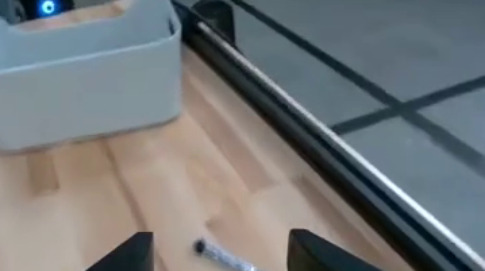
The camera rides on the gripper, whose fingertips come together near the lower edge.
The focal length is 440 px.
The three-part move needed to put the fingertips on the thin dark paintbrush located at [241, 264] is 2.1 cm right, 9.1 cm down and 14.7 cm forward.
